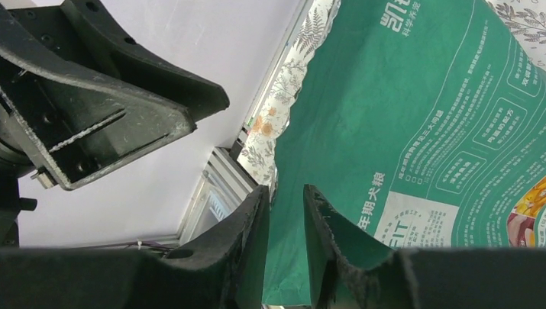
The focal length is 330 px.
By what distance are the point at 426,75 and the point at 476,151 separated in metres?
0.069

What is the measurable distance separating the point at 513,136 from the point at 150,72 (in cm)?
23.5

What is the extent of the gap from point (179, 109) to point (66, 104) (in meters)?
0.070

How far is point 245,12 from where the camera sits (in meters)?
0.673

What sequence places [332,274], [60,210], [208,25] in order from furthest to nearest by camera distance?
[60,210], [208,25], [332,274]

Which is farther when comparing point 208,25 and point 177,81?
point 208,25

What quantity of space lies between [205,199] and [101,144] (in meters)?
0.667

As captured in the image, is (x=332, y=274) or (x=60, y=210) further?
(x=60, y=210)

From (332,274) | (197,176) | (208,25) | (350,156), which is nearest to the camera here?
(332,274)

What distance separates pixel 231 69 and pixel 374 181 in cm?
58.9

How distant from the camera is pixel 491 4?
1.363ft

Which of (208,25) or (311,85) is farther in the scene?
(208,25)

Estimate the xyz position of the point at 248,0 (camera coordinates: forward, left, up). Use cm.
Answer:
(66.4, 4.9, 31.2)

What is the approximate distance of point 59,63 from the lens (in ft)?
0.552

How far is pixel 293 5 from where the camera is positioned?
0.718 meters

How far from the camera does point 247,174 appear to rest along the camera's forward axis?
2.447ft

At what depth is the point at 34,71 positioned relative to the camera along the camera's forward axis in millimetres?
162

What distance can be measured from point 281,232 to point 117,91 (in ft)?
0.347

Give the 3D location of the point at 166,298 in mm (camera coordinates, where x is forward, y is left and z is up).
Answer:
(41, 13, -17)

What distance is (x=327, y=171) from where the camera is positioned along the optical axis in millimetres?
178

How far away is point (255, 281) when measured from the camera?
10.0 cm

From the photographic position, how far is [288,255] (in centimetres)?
17.3

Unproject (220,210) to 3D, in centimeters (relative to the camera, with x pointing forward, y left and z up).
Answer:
(78.7, 12.3, -13.1)
